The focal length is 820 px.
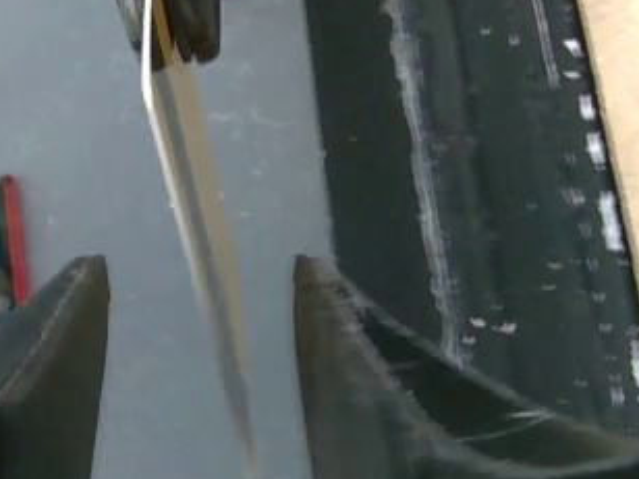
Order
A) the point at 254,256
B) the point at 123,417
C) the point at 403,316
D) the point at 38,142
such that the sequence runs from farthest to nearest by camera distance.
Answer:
the point at 38,142
the point at 123,417
the point at 254,256
the point at 403,316

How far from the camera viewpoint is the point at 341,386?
108 millimetres

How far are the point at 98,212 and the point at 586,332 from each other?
0.916 ft

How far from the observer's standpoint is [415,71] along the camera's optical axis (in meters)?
0.309

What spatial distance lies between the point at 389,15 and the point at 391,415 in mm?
257

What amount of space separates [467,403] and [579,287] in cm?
19.7

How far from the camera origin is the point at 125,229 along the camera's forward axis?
17.02 inches

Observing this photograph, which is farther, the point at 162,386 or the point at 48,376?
the point at 162,386

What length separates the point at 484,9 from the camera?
291mm

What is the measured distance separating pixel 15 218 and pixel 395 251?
11.87 inches

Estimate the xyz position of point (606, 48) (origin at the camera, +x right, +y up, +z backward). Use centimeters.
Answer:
(9.0, 6.0, -26.6)

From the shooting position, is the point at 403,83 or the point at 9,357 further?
the point at 403,83

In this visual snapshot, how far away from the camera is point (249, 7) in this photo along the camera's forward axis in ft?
1.209

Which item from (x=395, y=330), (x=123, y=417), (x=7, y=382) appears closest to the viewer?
(x=7, y=382)

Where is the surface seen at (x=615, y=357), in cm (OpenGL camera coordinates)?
(8.8, -3.5, -26.2)

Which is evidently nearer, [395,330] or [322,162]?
[395,330]

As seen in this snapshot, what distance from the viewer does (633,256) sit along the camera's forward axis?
26.2cm

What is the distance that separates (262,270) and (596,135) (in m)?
0.152

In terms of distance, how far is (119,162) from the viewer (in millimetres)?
437

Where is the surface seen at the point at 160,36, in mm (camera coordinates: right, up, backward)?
(-23, 30, -117)

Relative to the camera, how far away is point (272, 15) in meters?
0.359

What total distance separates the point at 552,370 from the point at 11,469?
8.74 inches

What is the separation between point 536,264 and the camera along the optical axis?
27.8cm
